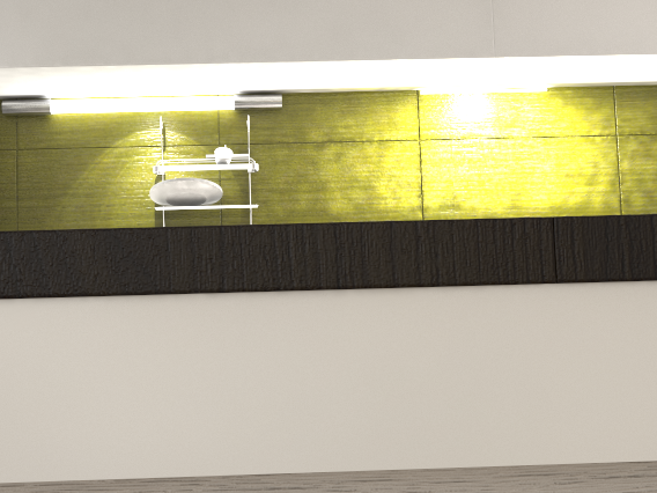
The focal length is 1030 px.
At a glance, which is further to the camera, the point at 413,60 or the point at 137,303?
the point at 413,60

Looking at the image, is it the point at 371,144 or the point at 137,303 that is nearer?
the point at 137,303

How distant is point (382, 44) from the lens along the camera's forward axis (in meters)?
2.36

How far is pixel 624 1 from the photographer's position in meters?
2.42

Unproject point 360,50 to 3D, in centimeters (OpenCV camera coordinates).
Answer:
(7, -45, 235)

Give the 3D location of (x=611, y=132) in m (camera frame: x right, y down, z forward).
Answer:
(0.74, -0.30, 2.75)

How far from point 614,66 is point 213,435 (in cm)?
198

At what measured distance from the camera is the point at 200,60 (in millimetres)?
2311

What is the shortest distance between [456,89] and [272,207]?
22.7 inches

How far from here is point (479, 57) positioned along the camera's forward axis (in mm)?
2377

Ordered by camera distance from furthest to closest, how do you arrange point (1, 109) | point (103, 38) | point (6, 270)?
point (1, 109), point (103, 38), point (6, 270)

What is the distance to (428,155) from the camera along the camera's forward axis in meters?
2.69

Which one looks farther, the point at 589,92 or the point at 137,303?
the point at 589,92

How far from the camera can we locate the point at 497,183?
8.88 feet

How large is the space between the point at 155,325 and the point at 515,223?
298mm

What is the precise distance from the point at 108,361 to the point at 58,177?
6.19 ft

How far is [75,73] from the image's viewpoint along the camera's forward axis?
2.35 meters

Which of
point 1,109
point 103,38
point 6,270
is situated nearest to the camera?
point 6,270

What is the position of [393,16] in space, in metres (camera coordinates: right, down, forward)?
(0.15, -0.53, 2.36)

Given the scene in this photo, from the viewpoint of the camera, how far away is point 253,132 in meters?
2.65

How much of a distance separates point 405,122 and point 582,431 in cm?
192

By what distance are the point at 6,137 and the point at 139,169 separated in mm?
353

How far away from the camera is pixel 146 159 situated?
2617mm
